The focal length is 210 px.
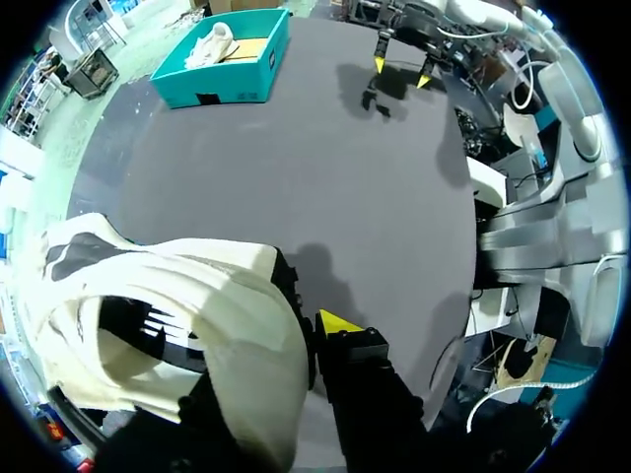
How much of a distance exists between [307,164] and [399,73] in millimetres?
515

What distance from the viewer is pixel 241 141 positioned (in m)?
0.429

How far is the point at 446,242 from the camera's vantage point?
436mm

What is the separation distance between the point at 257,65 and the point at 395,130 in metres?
0.374

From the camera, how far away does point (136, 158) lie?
403 millimetres

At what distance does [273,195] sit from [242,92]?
28.1 centimetres

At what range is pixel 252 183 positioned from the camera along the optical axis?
419mm

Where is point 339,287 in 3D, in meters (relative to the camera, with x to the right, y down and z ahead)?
(0.063, 0.103, 0.406)

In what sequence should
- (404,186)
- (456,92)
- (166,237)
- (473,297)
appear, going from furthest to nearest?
(456,92) → (473,297) → (404,186) → (166,237)

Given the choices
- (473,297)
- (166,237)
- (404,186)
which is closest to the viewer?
(166,237)

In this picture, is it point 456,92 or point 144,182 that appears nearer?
point 144,182

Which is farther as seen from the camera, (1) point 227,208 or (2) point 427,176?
(2) point 427,176

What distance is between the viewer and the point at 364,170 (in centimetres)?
44.1

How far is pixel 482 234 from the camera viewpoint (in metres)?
0.670

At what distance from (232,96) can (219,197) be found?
268 mm

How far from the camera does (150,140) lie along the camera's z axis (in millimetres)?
412

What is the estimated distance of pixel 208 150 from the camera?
42.1cm

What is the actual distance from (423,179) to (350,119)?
0.774 ft

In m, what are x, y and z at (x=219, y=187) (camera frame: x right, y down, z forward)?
(-0.190, -0.102, 0.412)

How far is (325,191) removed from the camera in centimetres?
42.8

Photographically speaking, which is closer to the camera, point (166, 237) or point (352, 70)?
point (166, 237)

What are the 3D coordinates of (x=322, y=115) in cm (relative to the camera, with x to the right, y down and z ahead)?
(3.6, -29.4, 45.3)

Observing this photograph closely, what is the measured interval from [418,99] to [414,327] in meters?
0.662
